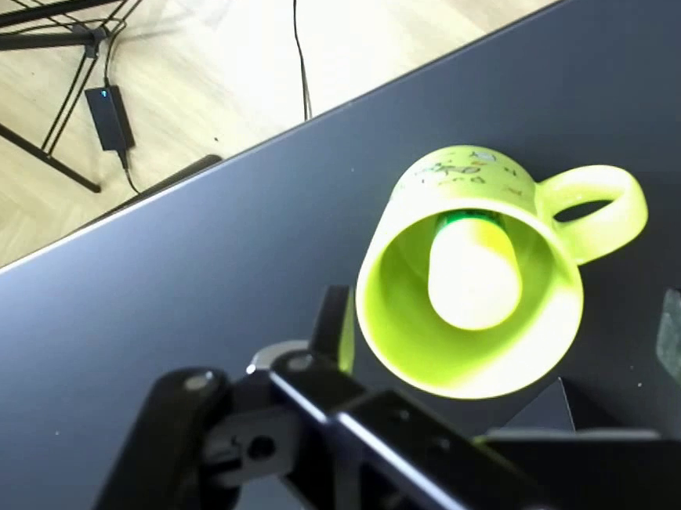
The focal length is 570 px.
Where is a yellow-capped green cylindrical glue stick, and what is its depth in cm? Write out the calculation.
Position in the image: (474, 276)
Edges: (429, 270), (519, 270)
Span in the image = 519 - 429 = 90 px
Real span ≈ 3.0 cm
Depth = focal length * real span / span in the image = 570 * 3.0 / 90 = 19.0 cm
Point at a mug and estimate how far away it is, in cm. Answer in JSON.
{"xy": [464, 364], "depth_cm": 24.1}
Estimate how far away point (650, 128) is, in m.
0.282
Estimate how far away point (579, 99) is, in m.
0.280
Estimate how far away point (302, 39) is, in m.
1.027
